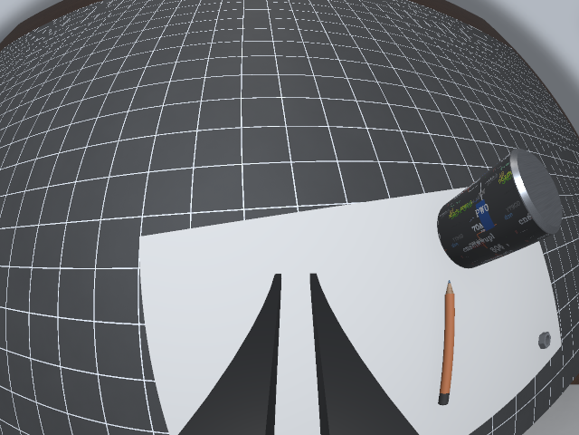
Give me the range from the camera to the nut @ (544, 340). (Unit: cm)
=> 18.0 centimeters or so.
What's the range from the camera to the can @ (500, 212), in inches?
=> That's 5.7 inches.
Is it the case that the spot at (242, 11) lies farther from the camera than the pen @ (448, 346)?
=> Yep
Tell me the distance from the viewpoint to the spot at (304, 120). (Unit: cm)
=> Approximately 26.1 centimeters.
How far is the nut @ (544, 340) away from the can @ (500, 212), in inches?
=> Looks like 8.8 inches.
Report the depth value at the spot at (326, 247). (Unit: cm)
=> Roughly 20.9 centimeters.
